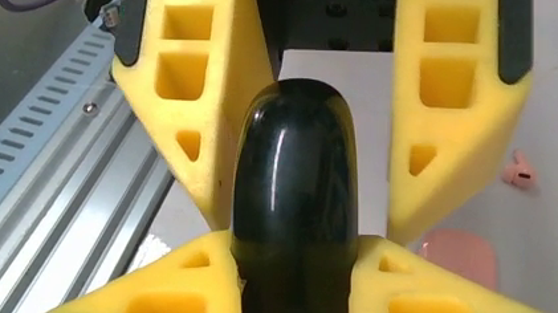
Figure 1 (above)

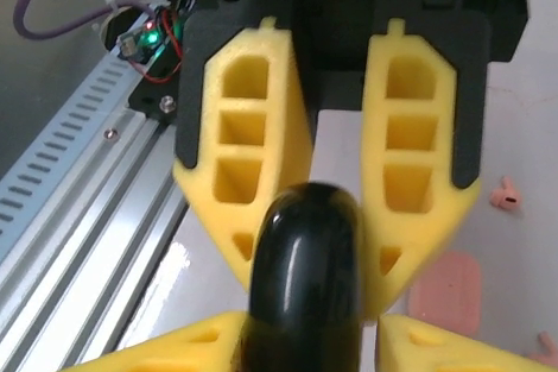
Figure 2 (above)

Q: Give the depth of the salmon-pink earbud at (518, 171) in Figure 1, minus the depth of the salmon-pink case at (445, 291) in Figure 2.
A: 0.064 metres
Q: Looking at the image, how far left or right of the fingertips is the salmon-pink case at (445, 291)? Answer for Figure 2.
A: 0.085 metres to the right
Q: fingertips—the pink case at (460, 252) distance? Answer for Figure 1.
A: 0.246 metres
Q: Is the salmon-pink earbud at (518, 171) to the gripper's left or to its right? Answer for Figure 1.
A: Right
